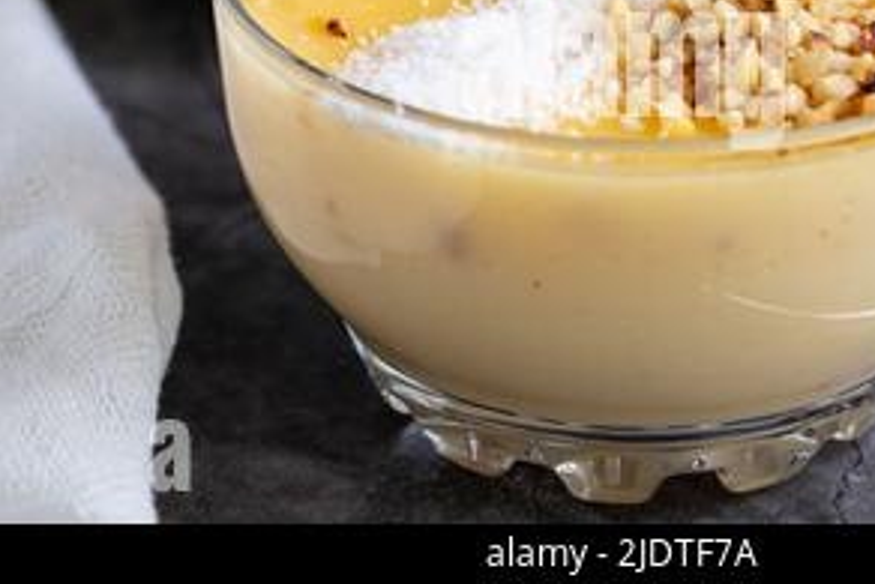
Input: Point (603, 112) or point (16, 7): which one is farther away from the camera?
Output: Point (16, 7)
Input: What depth does the camera see the glass dessert bowl at (630, 211) at in inches?
Output: 15.9 inches
Input: Estimate, in the real 3D scene, the distance from the glass dessert bowl at (630, 211) to the glass bowl base at (633, 447). (in inches)
Output: 1.9 inches
Input: How far into the scene is the glass bowl base at (633, 447), counting from the camera in inches?
Output: 17.3 inches
Input: Give the 3D distance separating point (669, 217) and point (807, 166). (in inches)
Output: 0.7 inches
